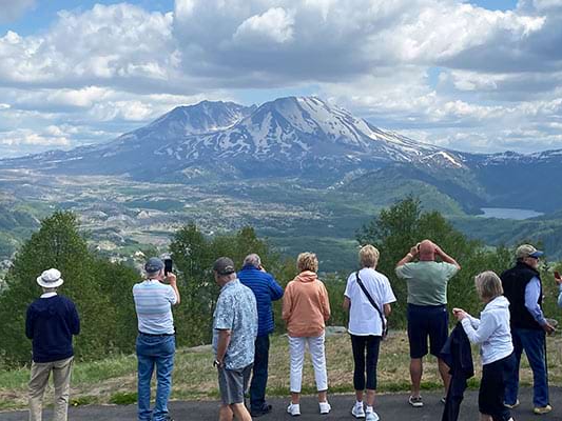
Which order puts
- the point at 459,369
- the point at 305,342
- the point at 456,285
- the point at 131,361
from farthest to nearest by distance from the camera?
the point at 456,285
the point at 131,361
the point at 305,342
the point at 459,369

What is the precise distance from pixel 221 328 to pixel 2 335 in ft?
110

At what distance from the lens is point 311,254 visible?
407 inches

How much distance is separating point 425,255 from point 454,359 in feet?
7.34

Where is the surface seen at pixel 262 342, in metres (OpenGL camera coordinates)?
(-0.33, -2.30, -10.56)

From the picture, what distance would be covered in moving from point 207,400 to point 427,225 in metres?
34.5

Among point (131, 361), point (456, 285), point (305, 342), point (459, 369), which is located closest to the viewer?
point (459, 369)

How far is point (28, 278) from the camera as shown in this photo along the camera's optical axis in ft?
117

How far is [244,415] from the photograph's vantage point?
8.90 metres

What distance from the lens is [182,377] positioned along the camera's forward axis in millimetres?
14716

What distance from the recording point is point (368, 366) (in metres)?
10.1

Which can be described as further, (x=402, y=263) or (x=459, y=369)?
(x=402, y=263)

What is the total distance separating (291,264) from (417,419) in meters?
47.0

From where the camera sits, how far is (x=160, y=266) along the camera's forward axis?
986 centimetres

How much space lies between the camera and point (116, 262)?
171ft

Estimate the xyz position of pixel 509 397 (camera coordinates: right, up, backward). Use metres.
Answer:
(3.93, -3.21, -10.45)

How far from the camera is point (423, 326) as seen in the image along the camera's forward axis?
1038 cm

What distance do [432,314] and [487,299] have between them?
2.08 meters

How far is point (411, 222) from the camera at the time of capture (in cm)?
4497

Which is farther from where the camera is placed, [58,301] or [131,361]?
[131,361]

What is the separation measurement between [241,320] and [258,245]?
4182 cm

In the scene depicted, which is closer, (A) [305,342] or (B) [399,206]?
(A) [305,342]

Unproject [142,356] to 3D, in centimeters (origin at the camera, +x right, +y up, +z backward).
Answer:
(-225, -238, -994)
